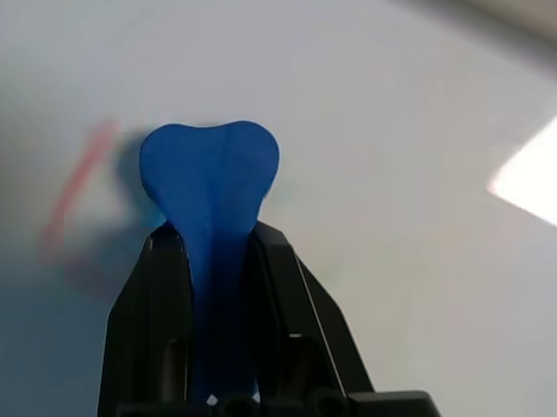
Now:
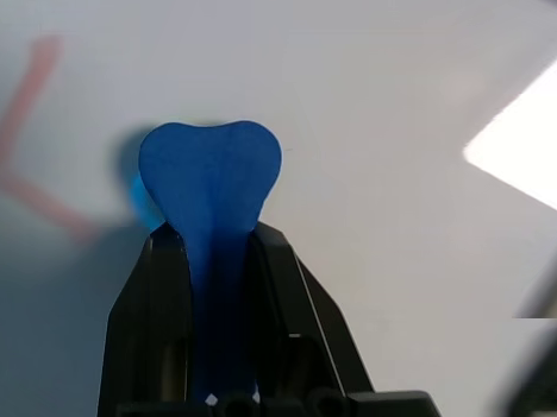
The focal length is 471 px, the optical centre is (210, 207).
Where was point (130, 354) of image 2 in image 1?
on the gripper
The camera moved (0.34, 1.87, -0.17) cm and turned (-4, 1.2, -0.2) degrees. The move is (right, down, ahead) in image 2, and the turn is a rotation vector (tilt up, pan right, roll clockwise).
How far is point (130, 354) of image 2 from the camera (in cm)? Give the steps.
Match in image 1: it moves with the camera, so can't triangulate
Estimated depth ~ 8.3 cm
